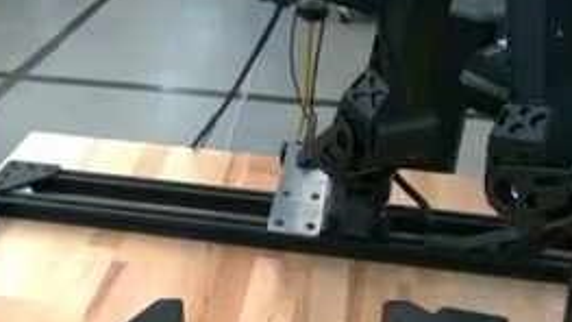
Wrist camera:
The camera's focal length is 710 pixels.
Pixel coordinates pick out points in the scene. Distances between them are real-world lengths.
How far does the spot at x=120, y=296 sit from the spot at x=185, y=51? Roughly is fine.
Looks like 119 inches.
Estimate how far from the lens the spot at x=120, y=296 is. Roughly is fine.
It's about 24 inches away.
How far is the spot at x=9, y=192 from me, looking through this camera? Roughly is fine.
It's roughly 28 inches from the lens.
